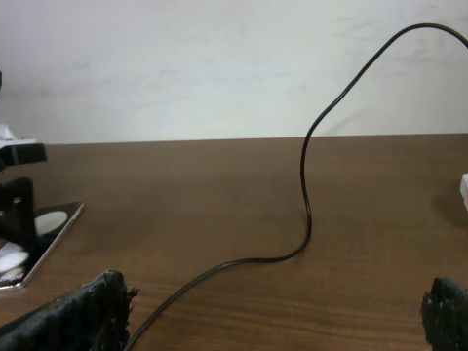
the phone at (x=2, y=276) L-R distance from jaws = 32.1 centimeters left
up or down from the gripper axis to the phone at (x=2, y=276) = down
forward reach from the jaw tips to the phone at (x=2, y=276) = 20.5 centimeters
